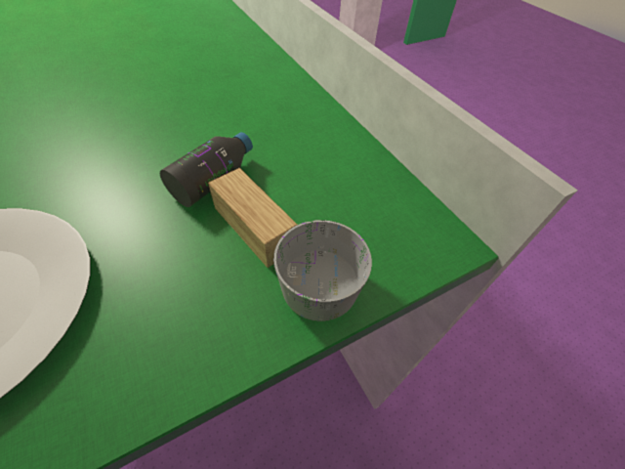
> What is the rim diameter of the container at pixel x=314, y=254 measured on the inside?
3.8 inches.
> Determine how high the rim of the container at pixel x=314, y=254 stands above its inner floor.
2.0 inches.
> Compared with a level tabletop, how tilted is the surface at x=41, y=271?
15°.
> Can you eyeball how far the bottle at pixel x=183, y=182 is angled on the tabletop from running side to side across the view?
53°.
